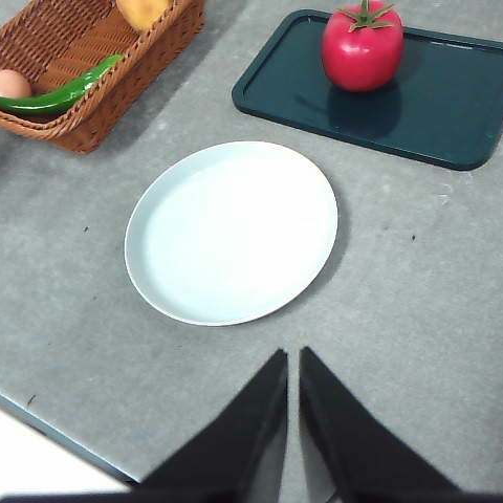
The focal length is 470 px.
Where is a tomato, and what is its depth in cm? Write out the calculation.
Pixel: (363, 47)
Edges: (321, 46), (402, 46)
Apparent size = 402 - 321 = 81 px
True size ≈ 7.5 cm
Distance = focal length * true size / apparent size = 470 * 7.5 / 81 = 43.5 cm
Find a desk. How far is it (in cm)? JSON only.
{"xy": [450, 294], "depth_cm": 35.8}
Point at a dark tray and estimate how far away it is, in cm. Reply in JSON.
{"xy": [450, 105], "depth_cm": 44.8}
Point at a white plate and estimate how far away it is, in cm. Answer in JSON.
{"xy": [232, 232], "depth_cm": 41.4}
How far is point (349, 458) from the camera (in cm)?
7.3
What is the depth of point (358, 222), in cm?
40.3
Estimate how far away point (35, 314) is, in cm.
40.9
